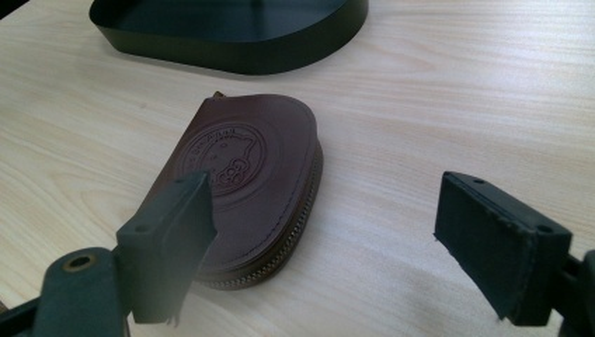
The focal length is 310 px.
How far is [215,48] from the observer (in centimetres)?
22.9

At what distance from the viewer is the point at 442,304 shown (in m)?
0.126

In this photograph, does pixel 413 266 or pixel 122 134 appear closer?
pixel 413 266

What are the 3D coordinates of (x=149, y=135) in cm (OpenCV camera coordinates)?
(-10.9, -2.5, 22.5)

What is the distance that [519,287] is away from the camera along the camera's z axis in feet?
0.219

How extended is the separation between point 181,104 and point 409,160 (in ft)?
0.568

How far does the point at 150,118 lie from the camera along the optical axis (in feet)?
0.776

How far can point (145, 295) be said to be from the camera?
0.220 ft

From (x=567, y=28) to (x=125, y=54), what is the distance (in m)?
0.363

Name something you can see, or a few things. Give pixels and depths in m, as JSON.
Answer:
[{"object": "pouch", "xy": [246, 169], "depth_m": 0.155}]

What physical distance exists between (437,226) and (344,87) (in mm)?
133

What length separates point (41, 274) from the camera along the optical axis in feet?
0.582

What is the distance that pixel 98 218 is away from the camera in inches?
7.54

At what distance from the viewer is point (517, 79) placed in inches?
7.10

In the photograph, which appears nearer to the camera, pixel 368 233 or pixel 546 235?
pixel 546 235

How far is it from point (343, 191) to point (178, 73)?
0.185 m

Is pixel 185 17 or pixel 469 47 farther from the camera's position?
pixel 185 17

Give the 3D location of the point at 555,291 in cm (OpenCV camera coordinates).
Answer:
(5.6, 2.6, 6.6)
